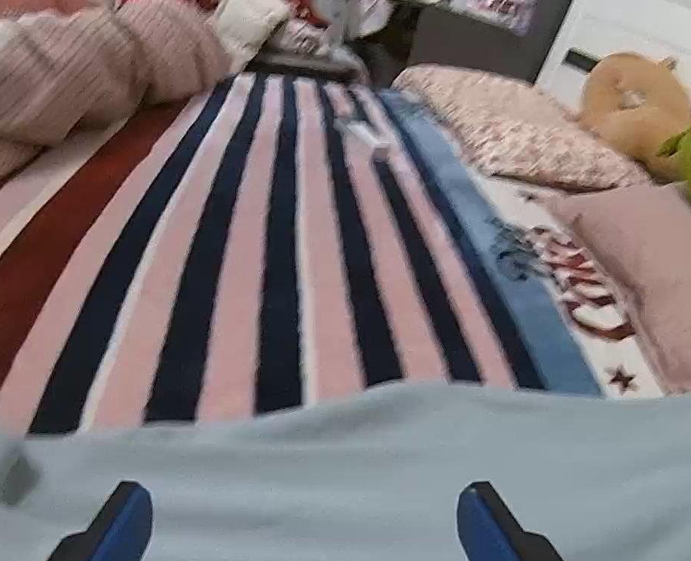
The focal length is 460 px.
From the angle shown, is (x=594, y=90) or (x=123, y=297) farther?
(x=594, y=90)

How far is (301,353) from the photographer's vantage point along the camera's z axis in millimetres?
324

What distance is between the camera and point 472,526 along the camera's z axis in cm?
9.4

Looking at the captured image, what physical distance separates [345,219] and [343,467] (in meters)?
0.315

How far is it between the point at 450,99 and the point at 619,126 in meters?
0.371

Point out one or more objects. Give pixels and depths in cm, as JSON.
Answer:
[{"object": "striped blanket", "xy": [279, 248], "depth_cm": 43.3}, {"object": "pink quilt", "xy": [8, 82], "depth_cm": 39.5}, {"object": "pink pillow", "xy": [679, 285], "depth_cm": 43.7}]

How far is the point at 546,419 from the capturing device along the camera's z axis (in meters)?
0.312

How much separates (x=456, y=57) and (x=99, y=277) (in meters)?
1.215

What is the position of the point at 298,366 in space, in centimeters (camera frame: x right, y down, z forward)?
(-3.2, 5.9, 31.4)

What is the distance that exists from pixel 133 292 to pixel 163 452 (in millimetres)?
168

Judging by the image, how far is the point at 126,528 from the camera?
0.259ft

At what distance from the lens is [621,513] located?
23.5 centimetres

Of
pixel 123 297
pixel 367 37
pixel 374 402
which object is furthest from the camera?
pixel 367 37

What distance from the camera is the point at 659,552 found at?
223mm

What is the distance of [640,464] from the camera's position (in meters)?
0.279

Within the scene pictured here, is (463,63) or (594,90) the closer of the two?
(594,90)

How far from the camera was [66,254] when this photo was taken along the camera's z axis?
14.07 inches

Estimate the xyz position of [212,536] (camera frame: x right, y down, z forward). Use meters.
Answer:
(-0.061, 0.117, 0.183)
